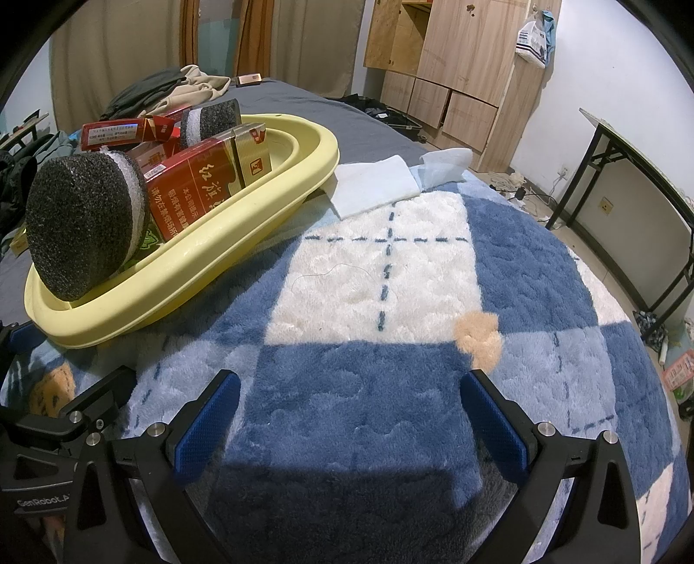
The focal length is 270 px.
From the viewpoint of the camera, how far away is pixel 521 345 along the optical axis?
0.109 metres

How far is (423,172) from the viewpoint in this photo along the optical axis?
0.200m

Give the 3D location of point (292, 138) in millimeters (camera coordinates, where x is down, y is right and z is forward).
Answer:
(-134, -52, 200)

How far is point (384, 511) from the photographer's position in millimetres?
72

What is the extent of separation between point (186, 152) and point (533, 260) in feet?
0.770

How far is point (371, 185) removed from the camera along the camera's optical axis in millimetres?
181

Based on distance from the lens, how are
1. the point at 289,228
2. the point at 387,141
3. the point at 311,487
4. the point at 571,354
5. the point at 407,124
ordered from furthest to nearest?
the point at 407,124
the point at 387,141
the point at 289,228
the point at 571,354
the point at 311,487

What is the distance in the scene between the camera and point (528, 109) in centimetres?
109.2

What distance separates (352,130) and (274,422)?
11.76 inches

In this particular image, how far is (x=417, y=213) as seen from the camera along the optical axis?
6.55 inches

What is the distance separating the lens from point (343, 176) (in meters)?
0.187

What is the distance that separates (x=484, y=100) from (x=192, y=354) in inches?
65.98

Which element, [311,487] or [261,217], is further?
[261,217]

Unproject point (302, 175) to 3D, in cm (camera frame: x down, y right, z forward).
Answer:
(-7.1, -3.0, 14.8)

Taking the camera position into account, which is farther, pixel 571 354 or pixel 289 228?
pixel 289 228

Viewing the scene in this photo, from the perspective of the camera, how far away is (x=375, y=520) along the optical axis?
7.0cm

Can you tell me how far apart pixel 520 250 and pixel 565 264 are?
0.043 metres

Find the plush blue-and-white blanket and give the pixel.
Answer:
(391, 391)
